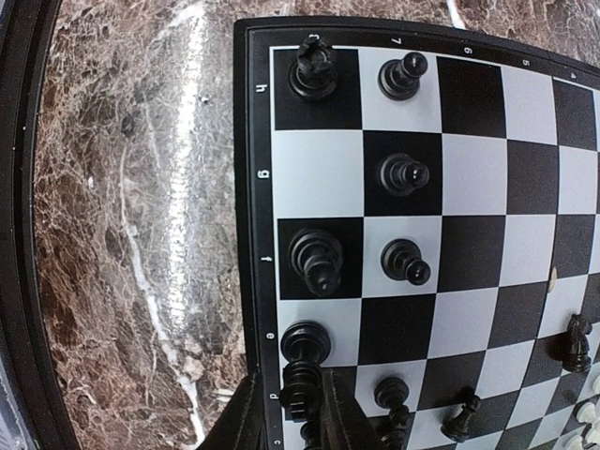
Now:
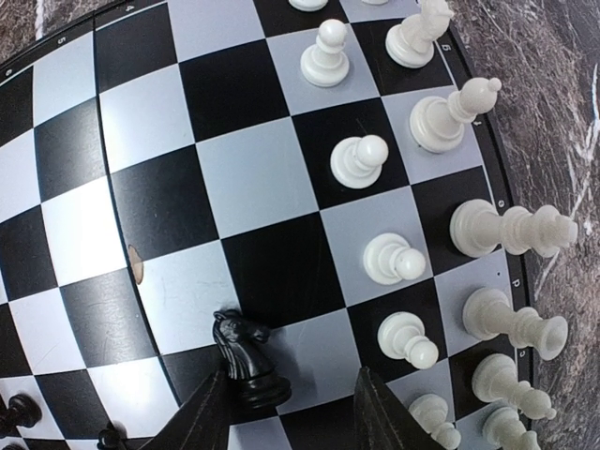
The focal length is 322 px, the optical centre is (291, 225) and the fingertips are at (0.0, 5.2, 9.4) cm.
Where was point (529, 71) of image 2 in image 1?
out of view
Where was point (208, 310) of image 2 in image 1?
[569, 313]
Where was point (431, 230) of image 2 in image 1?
out of view
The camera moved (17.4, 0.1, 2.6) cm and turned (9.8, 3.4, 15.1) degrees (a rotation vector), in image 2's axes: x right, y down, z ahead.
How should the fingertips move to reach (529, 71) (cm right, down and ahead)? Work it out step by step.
In image 1: out of view, so can't triangulate
Depth by eye: about 12.2 cm
Right of the camera: about 12.3 cm
Down from the camera: about -8.0 cm
From the fingertips = (right, down, depth) - fingertips = (12.3, -8.0, 12.2) - (0.0, 5.2, 9.4) = (12.3, -13.2, 2.8) cm
Between the fingers? no
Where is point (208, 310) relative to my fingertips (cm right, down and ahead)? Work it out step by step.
In image 1: (569, 313)
Lens distortion: too large to triangulate
Depth by eye: about 9.7 cm
Right of the camera: about -2.6 cm
Down from the camera: about 2.7 cm
From the fingertips = (right, down, depth) - fingertips = (-2.6, 2.7, 9.7) - (0.0, 5.2, 9.4) = (-2.6, -2.5, 0.3) cm
Between the fingers? no
